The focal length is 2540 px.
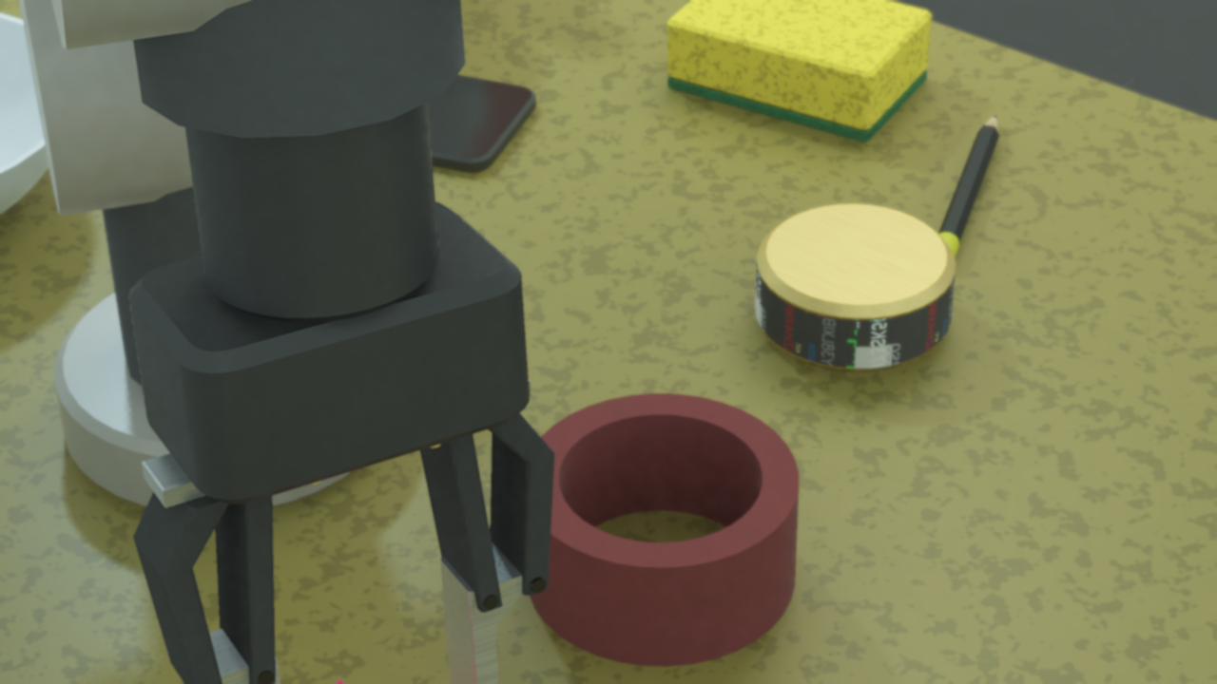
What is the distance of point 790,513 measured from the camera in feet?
3.049

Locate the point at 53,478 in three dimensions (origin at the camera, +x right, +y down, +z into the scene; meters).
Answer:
(-0.224, 0.055, 1.026)

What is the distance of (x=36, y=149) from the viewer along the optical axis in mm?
1126

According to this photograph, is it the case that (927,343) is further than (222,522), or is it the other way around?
(927,343)

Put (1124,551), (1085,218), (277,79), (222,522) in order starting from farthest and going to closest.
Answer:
(1085,218) > (1124,551) > (222,522) > (277,79)

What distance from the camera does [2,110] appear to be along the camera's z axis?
1225 mm

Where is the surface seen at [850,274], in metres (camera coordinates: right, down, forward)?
(0.102, -0.029, 1.075)

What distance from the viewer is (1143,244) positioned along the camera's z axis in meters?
1.153

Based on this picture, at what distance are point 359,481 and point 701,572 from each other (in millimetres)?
177

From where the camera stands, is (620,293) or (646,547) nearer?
(646,547)

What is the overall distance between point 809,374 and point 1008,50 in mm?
300

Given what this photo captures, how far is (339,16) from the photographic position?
58.2 centimetres

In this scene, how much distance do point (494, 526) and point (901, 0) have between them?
2615mm

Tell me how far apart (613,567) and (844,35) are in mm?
415

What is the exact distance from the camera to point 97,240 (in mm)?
1166

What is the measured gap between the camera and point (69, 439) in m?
1.024

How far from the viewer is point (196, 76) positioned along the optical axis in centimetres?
59.1
